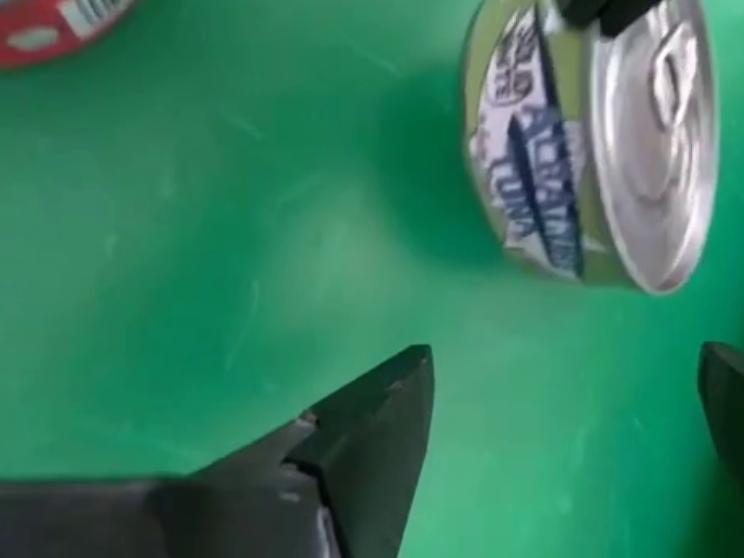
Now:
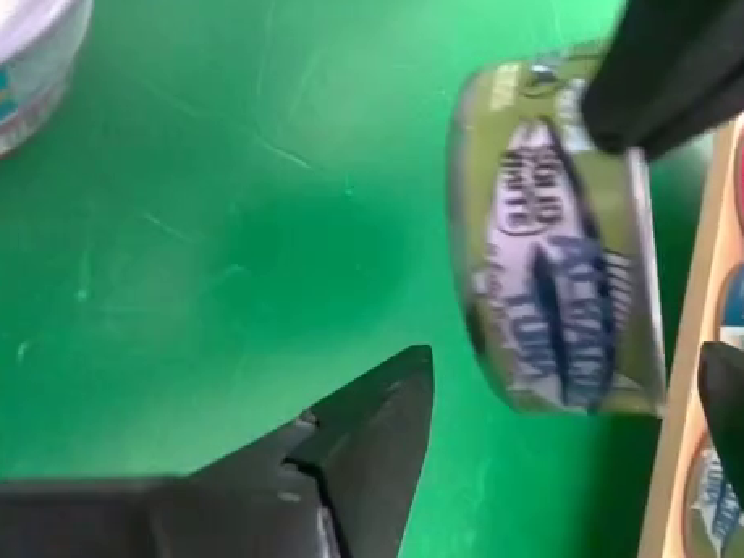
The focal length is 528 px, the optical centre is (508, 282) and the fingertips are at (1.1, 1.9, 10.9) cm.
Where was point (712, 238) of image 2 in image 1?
out of view
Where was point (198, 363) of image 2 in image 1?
[279, 277]
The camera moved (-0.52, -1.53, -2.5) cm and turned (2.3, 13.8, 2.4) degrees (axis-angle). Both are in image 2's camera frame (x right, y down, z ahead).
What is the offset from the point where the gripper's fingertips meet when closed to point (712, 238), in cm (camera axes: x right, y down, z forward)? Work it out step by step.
Same point in image 1: out of view, so can't triangulate
Depth ~ 26.2 cm
Right of the camera = (x - centre x) * depth / focal length = (712 - 508) * 26.2 / 528 = 10.1 cm
Down from the camera = (y - centre y) * depth / focal length = (238 - 282) * 26.2 / 528 = -2.2 cm
Offset = (right, down, depth) - fingertips = (10.1, -2.2, 26.2) - (1.1, 1.9, 10.9) = (9.0, -4.1, 15.3) cm
Between the fingers? no
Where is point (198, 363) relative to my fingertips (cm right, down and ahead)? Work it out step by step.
Same point in image 1: (279, 277)
Lens distortion: small
With the camera's turn undone = (279, 277) rotated by (-2.3, -13.8, -2.4) degrees = (107, 313)
Shift in x = 107 - 198 = -91 px
Pixels from centre = 107 - 508 = -401 px
Depth = (focal length * move right - pixels from centre * move ahead) / shift = (528 * (-0.52) - (-401) * (-2.5)) / (-91) = (-274.56 - 1002.5) / (-91) = -1277.06 / (-91) = 14.0 cm
Right of the camera = (x - centre x) * depth / focal length = (198 - 508) * 14.0 / 528 = -8.2 cm
Down from the camera = (y - centre y) * depth / focal length = (363 - 282) * 14.0 / 528 = 2.1 cm
Offset = (right, down, depth) - fingertips = (-8.2, 2.1, 14.0) - (1.1, 1.9, 10.9) = (-9.3, 0.2, 3.1) cm
Between the fingers? no
